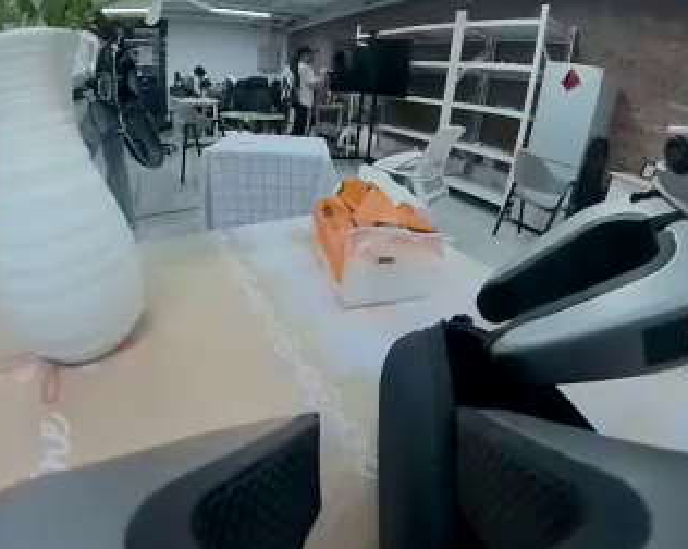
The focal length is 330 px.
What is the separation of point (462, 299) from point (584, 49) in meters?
3.487

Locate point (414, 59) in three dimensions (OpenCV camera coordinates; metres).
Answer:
(0.810, -2.616, 3.463)

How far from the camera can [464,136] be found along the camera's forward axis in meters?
3.301

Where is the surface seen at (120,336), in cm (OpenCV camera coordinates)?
(-15.6, 4.4, 21.0)

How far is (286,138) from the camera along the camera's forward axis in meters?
1.898

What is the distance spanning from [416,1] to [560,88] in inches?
101.64

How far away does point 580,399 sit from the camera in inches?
7.54

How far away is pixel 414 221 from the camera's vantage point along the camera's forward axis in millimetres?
270

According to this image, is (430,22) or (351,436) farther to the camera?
(430,22)

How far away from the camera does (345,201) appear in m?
0.363

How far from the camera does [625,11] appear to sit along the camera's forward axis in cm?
172.7

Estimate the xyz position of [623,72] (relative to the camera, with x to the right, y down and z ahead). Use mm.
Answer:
(2406, -1763, 1956)

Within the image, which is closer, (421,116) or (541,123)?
(541,123)

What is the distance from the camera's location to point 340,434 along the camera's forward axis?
0.177 metres

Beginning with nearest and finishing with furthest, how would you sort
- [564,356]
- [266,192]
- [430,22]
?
1. [564,356]
2. [266,192]
3. [430,22]

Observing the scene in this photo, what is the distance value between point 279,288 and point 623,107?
339.1 cm

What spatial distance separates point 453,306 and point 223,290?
20.6cm

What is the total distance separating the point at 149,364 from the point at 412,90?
13.781ft

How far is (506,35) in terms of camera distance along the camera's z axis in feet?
8.406

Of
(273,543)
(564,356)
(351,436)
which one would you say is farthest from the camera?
(351,436)

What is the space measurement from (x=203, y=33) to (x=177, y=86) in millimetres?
920

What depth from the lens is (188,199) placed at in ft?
9.056

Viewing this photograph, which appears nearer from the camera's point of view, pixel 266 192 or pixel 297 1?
pixel 266 192
